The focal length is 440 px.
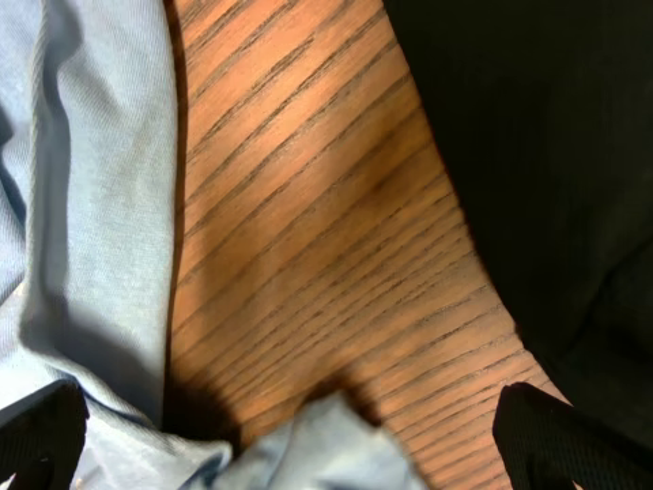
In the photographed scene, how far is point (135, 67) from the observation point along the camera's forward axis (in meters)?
0.137

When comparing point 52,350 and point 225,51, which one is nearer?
point 225,51

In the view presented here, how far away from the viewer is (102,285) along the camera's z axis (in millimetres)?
160

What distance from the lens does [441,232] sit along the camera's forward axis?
149 millimetres

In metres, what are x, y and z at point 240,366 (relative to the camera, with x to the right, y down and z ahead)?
(-0.034, 0.047, 0.169)

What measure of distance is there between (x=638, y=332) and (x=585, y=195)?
0.163ft

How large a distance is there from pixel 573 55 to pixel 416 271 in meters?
0.078

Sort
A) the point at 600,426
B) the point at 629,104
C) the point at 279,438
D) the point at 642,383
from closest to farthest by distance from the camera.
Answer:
the point at 600,426 < the point at 629,104 < the point at 642,383 < the point at 279,438

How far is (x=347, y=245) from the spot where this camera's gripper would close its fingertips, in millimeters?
69

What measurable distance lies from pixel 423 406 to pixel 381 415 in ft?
0.054

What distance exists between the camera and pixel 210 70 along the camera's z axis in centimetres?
13.8

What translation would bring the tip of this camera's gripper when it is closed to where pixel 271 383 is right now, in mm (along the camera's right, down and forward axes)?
(-13, 19, 76)

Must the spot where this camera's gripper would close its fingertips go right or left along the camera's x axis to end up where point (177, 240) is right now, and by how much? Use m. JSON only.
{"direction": "left", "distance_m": 0.046}

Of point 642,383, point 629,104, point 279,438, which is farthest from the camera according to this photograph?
point 279,438

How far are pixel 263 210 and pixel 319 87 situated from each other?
0.044m

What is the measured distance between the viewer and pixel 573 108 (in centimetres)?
13.5

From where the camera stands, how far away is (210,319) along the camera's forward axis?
0.164 m

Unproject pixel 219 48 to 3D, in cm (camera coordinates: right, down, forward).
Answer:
(-3.4, -6.2, 13.6)

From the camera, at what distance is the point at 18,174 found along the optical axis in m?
0.149

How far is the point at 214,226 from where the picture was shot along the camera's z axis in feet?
0.503

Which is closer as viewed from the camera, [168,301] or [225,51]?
[225,51]

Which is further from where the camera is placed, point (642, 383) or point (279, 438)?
point (279, 438)

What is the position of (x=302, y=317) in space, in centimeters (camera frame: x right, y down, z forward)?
(-0.9, 2.7, 16.2)

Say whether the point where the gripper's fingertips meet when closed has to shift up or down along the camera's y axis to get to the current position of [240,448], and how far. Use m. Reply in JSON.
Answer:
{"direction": "down", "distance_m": 0.050}

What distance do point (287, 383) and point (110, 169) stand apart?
102mm

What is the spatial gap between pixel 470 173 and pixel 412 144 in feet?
0.066

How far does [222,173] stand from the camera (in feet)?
0.484
